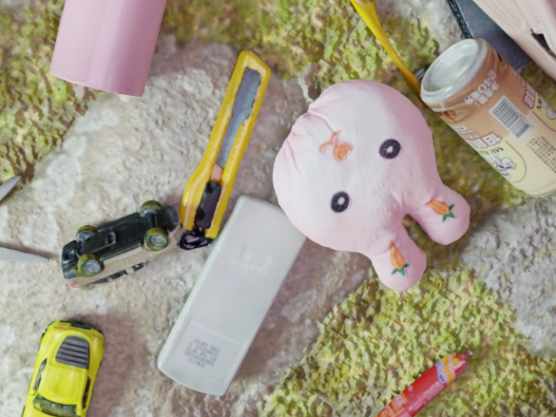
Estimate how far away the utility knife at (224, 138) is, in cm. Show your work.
Opposite edges: (253, 53), (187, 249)
Physical span across the view ≈ 14.9 cm
Span in pixels = √((253 - 187)² + (249 - 53)²) = 207 px
Focal length ≈ 870 px
Depth = focal length · physical span / span in pixels = 870 · 14.9 / 207 = 62.6 cm
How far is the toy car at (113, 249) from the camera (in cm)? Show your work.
Opposite edges: (61, 268), (179, 221)
Physical span across the view ≈ 9.0 cm
Span in pixels = √((179 - 61)² + (268 - 221)²) = 127 px
Depth = focal length · physical span / span in pixels = 870 · 9.0 / 127 = 61.7 cm
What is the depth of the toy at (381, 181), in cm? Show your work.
Opposite edges: (312, 101), (456, 241)
Physical span across the view ≈ 14.4 cm
Span in pixels = √((456 - 312)² + (241 - 101)²) = 201 px
Depth = focal length · physical span / span in pixels = 870 · 14.4 / 201 = 62.3 cm
